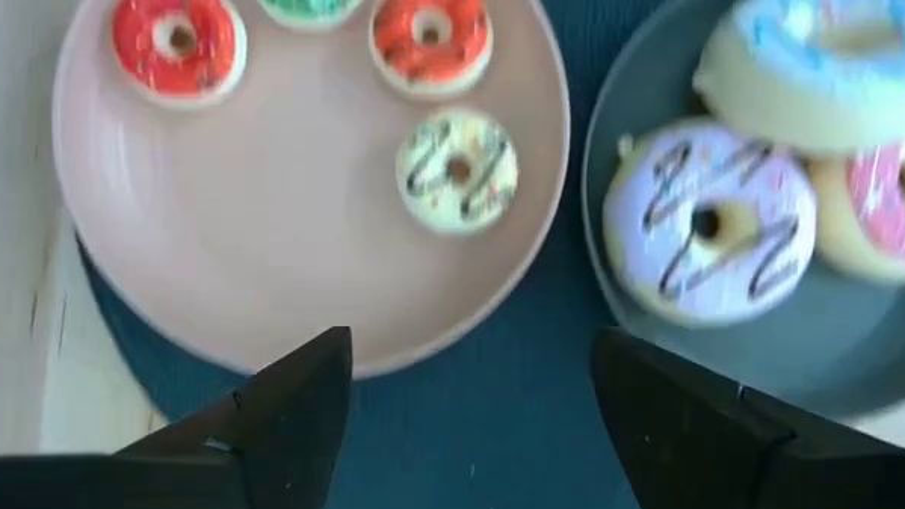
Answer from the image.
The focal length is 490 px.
**Question:** What's the move from fingertips to the small blue donut located at <781, 24>, per gripper axis, in centimeters?
**Answer:** Head 12 cm right, 8 cm up and 11 cm forward.

**Question:** sideways offset the pink plate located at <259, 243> vs gripper
Use centimeters.
**Answer:** About 9 cm left.

**Question:** In the gripper's frame of reference, is the orange donut located at <429, 32> up or down from the jaws' axis, and how much, in centimeters?
**Answer:** That's 8 cm up, gripper frame.

**Question:** So is the orange donut located at <429, 32> left of the fingers, or right of them?
**Answer:** Confirmed: left.

**Question:** How far must you still advance to be level with the orange donut located at <429, 32>, in centimeters?
**Answer:** 12 cm or so.

